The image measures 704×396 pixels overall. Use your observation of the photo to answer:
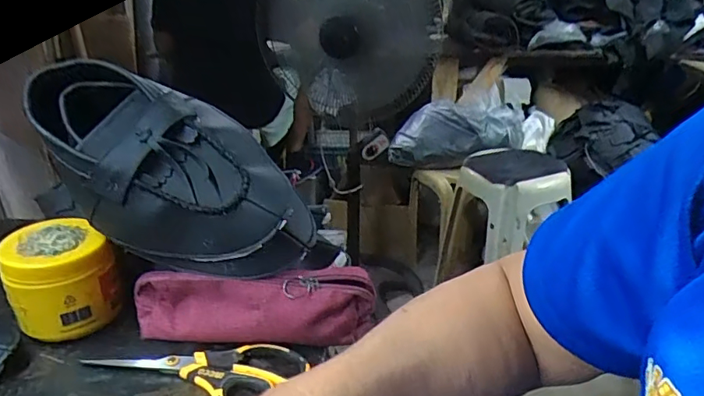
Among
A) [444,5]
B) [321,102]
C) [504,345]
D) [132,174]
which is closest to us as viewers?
[504,345]

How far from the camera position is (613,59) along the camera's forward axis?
5.246 feet

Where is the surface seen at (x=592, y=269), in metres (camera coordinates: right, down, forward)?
(0.124, 0.037, 0.263)

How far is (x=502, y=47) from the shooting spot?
1.67m

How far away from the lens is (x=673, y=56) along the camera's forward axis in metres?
1.51

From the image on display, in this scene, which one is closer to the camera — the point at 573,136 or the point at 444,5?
the point at 573,136

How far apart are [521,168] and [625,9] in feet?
2.27

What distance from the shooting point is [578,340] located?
0.29 meters

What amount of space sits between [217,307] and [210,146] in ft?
0.50

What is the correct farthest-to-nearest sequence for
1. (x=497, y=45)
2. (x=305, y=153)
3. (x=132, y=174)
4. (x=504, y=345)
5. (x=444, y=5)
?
(x=305, y=153), (x=444, y=5), (x=497, y=45), (x=132, y=174), (x=504, y=345)

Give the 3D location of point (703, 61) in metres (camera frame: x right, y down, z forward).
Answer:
(0.990, -0.385, 1.444)

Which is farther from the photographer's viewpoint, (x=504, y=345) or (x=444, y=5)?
(x=444, y=5)

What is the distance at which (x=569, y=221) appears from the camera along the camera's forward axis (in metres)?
0.30

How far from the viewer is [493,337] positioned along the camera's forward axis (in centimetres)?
31.2

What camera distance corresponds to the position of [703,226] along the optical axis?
0.20 metres

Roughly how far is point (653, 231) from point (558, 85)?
171.2 cm

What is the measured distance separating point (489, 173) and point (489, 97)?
49.1 cm

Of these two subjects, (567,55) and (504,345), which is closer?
(504,345)

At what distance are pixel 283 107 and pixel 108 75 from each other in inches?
53.33

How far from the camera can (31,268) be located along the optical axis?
45.9cm

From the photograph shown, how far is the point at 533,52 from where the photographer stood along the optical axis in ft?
5.29

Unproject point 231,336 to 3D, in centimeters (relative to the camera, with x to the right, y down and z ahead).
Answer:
(-11.3, 12.9, 47.9)

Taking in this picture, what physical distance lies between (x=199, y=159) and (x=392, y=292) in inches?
55.17
